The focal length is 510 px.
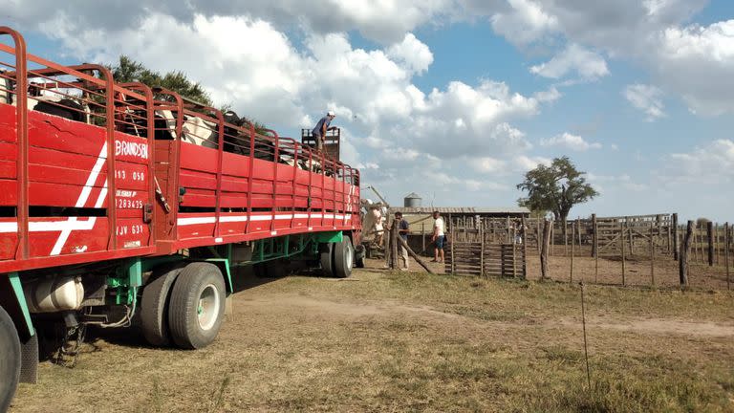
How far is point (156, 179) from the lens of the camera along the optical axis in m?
5.42

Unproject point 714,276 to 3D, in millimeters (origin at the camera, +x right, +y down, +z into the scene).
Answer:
(10525, 2128, 15445)

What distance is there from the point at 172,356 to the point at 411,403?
289cm

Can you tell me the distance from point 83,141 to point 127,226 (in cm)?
97

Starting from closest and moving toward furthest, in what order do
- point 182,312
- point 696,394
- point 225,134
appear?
point 696,394 < point 182,312 < point 225,134

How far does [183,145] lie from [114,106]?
925 mm

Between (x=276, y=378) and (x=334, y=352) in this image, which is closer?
(x=276, y=378)

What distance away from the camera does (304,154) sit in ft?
32.5

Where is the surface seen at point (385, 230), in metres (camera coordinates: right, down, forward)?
(0.62, 0.82, 17.06)

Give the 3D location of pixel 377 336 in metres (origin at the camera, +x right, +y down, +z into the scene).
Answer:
(0.15, 1.78, 6.96)

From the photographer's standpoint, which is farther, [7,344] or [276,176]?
[276,176]

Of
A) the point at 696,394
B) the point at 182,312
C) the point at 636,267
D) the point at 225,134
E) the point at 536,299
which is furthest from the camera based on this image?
the point at 636,267

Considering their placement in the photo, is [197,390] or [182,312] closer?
[197,390]

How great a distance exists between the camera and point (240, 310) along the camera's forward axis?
884cm

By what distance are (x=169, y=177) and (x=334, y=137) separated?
11.0 metres

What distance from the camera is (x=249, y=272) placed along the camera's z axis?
1423 centimetres

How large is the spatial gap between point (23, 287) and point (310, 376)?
2657 millimetres

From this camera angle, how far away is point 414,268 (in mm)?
17578

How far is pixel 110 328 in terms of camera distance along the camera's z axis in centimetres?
690

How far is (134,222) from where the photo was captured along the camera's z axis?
5.05 metres

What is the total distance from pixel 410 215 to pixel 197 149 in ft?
88.0

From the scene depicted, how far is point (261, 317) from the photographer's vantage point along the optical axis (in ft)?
26.9

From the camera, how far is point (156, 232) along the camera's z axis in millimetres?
5445
